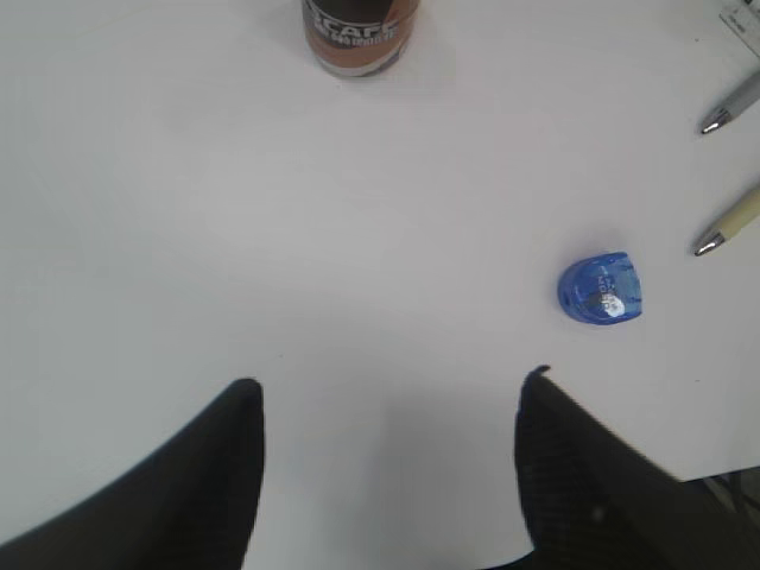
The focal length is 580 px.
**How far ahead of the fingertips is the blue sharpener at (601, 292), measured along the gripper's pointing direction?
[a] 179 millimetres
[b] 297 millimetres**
a

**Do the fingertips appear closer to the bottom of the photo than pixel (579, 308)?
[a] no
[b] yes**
b

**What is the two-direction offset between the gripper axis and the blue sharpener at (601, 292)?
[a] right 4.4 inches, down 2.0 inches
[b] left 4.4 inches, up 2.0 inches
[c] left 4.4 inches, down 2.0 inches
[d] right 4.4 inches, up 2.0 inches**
a

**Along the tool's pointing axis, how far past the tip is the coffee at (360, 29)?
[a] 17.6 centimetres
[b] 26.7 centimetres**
a

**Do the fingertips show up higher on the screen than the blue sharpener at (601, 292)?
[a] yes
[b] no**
b

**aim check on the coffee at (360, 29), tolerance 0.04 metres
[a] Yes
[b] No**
b

